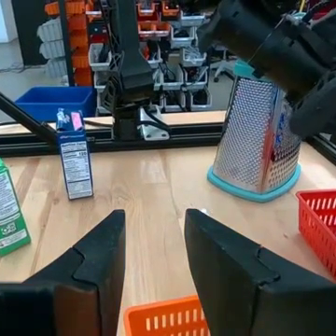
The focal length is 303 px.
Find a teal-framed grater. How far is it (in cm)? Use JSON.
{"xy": [258, 140], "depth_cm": 42.4}
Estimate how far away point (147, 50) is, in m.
2.08
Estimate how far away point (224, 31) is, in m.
0.30
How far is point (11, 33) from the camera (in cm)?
507.4
